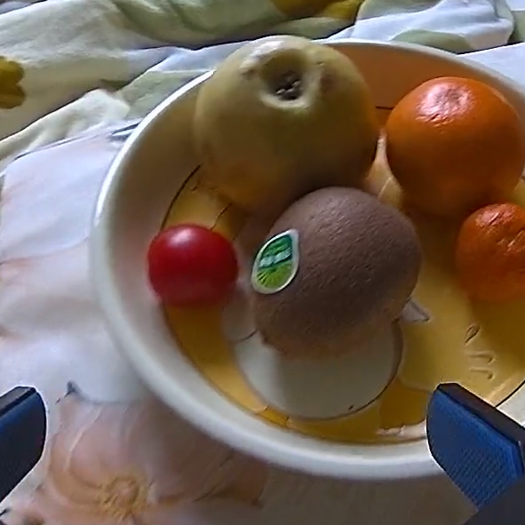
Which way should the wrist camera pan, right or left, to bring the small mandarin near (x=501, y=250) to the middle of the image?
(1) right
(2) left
(1) right
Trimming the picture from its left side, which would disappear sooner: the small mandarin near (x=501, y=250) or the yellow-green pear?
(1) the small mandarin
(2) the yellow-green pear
(2) the yellow-green pear
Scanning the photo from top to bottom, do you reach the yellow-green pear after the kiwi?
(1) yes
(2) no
(2) no
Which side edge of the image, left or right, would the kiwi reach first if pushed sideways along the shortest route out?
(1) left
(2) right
(2) right
